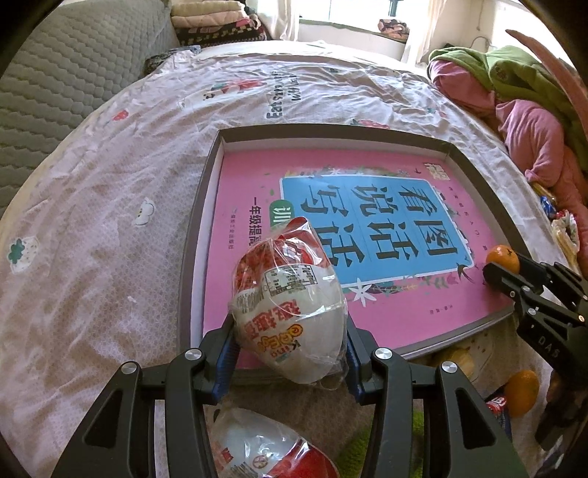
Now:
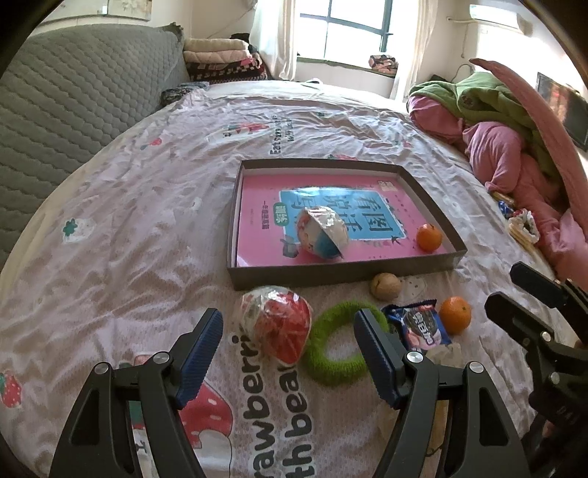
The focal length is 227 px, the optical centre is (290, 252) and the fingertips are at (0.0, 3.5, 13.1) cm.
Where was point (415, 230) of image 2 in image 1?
[483, 251]
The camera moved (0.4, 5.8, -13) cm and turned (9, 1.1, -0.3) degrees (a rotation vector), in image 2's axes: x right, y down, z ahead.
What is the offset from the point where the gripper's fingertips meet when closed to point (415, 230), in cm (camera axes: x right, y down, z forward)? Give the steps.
Match in image 1: (483, 251)
Lens distortion: too large to triangulate
Depth by eye: about 30.0 cm
Right of the camera: about 18.5 cm
Down from the camera: about -3.2 cm
Offset = (right, down, depth) - fingertips = (18.5, -3.2, 30.0) - (0.0, 3.5, 13.1) = (18.5, -6.7, 16.9) cm
Between the fingers? no
